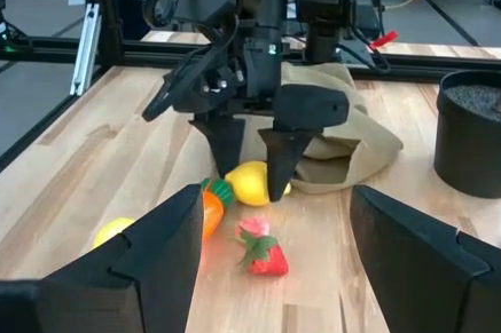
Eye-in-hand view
Hey, is the red strawberry @ (265, 259) at most 14 inches away from the gripper's fingertips if you measure in a straight line?
(A) Yes
(B) No
Answer:
(A)
If the gripper stays put, does the tan cloth @ (357, 148) need to shift left to align with it?
(A) Yes
(B) No
Answer:
(A)
With the red strawberry @ (265, 259) as the fixed target, is the tan cloth @ (357, 148) moved down or up in the image?
(A) down
(B) up
Answer:
(A)
